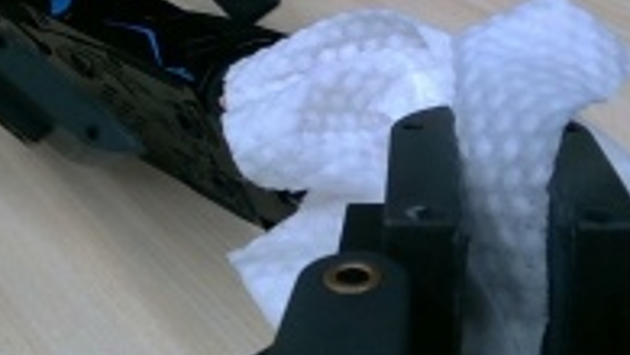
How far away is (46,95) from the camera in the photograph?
164mm

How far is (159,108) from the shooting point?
19.2cm

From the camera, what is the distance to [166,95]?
0.596 feet

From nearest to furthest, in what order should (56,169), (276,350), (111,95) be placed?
(276,350) → (111,95) → (56,169)

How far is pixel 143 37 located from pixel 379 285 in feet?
0.437

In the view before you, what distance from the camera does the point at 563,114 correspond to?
8.7 cm

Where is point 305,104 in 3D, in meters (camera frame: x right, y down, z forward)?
(-0.001, -0.011, 0.105)

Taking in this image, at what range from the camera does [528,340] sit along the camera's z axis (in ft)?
0.276

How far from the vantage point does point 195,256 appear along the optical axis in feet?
0.708

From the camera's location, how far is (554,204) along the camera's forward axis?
79 millimetres

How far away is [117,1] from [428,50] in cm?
11.5

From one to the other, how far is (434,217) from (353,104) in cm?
3.5

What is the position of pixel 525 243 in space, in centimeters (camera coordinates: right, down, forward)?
(2.6, 0.8, 8.5)

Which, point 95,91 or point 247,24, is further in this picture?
point 95,91

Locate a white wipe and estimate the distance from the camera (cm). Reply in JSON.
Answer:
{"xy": [457, 104], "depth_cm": 9.4}

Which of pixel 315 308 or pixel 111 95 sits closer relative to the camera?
pixel 315 308

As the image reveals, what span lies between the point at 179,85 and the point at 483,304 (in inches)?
4.26

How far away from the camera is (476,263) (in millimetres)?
87
